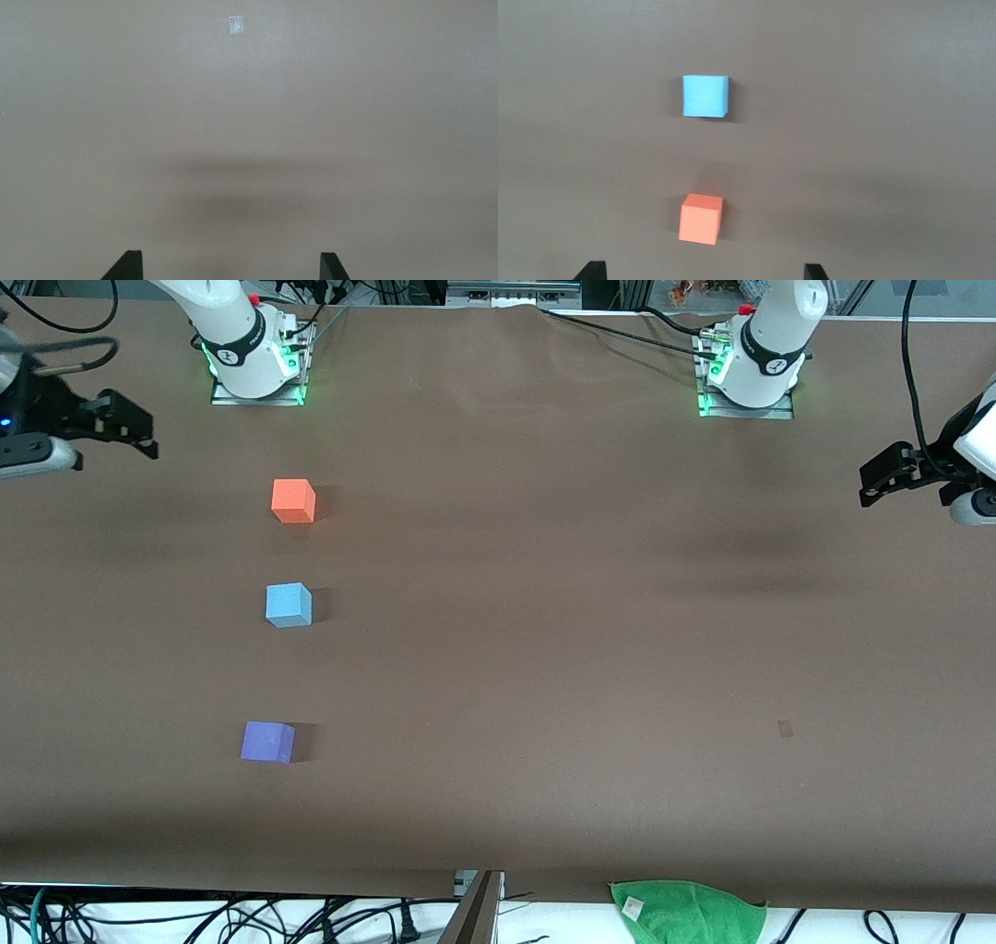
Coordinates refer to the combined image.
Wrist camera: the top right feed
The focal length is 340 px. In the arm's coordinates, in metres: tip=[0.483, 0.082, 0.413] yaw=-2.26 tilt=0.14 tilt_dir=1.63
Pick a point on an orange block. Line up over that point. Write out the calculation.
Orange block: at (701, 218)
Spot straight below the gripper: (746, 132)
Gap right in the image ≈ -0.073 m
Gap up in the image ≈ -0.136 m
Image right, in the arm's axes = (cos(yaw), sin(yaw)) = (cos(-2.26), sin(-2.26)) = (-0.636, -0.772)
Image up, in the arm's axes = (-sin(yaw), cos(yaw)) = (0.772, -0.636)
Move = gap right · image right + gap up · image up = -0.073 · (-0.636, -0.772) + (-0.136) · (0.772, -0.636) = (-0.059, 0.143) m
Target = tip + move = (0.483, 0.082) + (-0.059, 0.143) = (0.424, 0.225) m
Length of the move = √((-0.059)² + 0.143²) = 0.155 m
Already lined up (within 0.02 m)? 0.155 ≥ 0.02, so no
